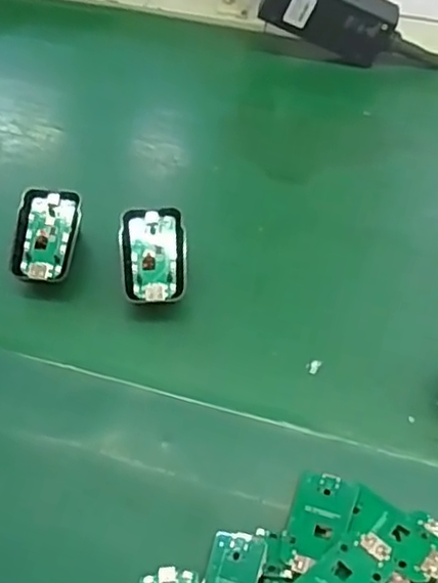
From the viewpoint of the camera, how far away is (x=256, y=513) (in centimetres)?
37.1

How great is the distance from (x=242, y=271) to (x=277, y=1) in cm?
26.6

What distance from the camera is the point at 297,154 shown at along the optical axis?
21.58 inches

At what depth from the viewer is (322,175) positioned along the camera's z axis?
53.9cm

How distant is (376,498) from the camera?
0.370 metres

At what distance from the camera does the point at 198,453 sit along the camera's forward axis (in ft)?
1.285

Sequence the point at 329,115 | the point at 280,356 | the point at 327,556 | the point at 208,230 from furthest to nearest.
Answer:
the point at 329,115 → the point at 208,230 → the point at 280,356 → the point at 327,556

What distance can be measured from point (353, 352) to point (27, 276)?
9.03 inches

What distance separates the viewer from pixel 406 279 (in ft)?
1.570

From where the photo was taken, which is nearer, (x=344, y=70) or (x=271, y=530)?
(x=271, y=530)

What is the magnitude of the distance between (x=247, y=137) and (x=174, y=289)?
0.174m

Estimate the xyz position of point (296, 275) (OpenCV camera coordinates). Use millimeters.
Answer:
(55, -11, 480)

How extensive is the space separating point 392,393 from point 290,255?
0.125 metres

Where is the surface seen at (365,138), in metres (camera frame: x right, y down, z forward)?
(0.121, -0.126, 0.562)

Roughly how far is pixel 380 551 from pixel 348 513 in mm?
28

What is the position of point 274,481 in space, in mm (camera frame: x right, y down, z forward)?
(32, 110, 381)

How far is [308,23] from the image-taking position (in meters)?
0.601

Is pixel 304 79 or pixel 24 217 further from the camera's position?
pixel 304 79

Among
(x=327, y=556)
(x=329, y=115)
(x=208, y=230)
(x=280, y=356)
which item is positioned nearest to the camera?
(x=327, y=556)

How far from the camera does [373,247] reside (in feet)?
1.628

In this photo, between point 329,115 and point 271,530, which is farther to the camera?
point 329,115

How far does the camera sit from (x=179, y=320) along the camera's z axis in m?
0.459

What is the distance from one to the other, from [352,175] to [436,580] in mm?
315
